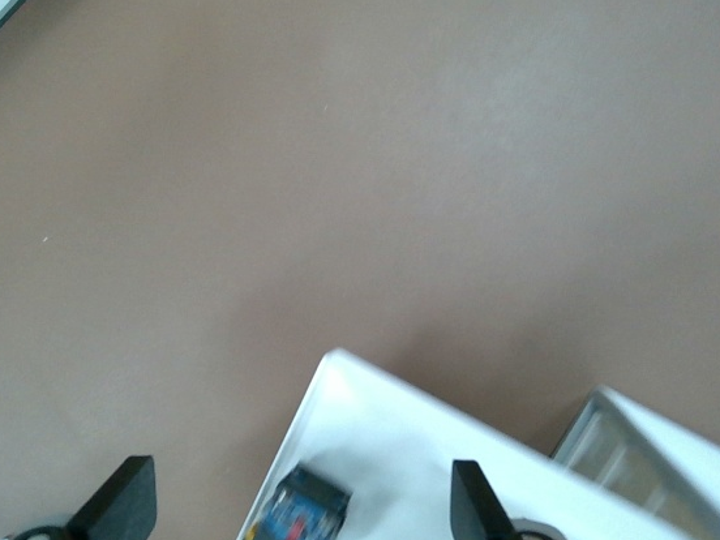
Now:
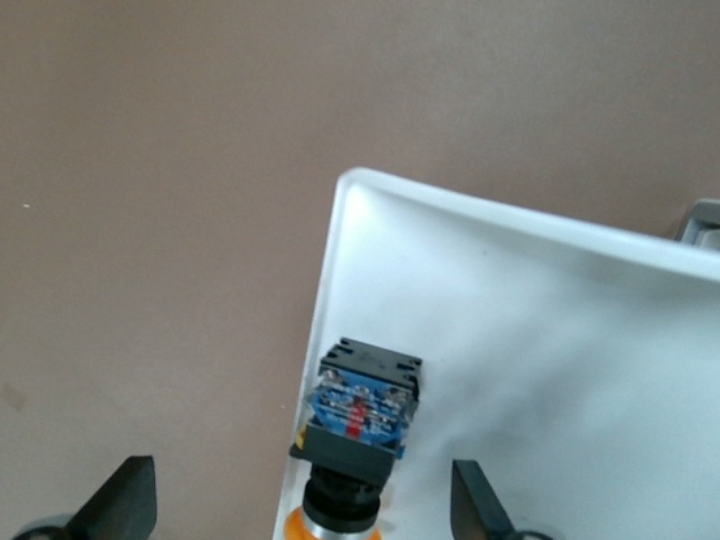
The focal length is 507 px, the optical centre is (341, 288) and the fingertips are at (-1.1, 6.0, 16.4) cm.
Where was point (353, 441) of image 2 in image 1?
out of view
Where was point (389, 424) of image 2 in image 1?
out of view
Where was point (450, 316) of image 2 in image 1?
[379, 464]
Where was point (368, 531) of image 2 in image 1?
out of view
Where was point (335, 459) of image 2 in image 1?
out of view
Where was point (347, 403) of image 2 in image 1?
[293, 518]
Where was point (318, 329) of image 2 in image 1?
[285, 454]
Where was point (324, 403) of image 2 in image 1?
[275, 514]
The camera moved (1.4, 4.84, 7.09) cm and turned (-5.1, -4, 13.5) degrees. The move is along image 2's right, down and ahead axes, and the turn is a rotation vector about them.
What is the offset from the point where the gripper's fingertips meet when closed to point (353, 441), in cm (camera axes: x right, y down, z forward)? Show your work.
In image 1: out of view, so can't triangulate
Depth by eye ≈ 17.3 cm
Right of the camera = (x − centre x) × depth ÷ focal length = (353 − 341) × 17.3 ÷ 507 = 0.4 cm
Down from the camera = (y − centre y) × depth ÷ focal length = (441 − 288) × 17.3 ÷ 507 = 5.2 cm
Offset = (right, down, depth) − fingertips = (0.4, 5.2, 17.3) − (-1.1, 6.0, 16.4) = (1.5, -0.8, 0.9) cm
Would closing now pinch that exact spot? maybe
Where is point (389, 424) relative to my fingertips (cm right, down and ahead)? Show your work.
In image 1: out of view, so can't triangulate
Depth by eye ≈ 17.3 cm
Right of the camera = (x − centre x) × depth ÷ focal length = (389 − 341) × 17.3 ÷ 507 = 1.6 cm
Down from the camera = (y − centre y) × depth ÷ focal length = (424 − 288) × 17.3 ÷ 507 = 4.6 cm
Offset = (right, down, depth) − fingertips = (1.6, 4.6, 17.3) − (-1.1, 6.0, 16.4) = (2.7, -1.4, 0.9) cm
Would closing now pinch that exact spot? maybe
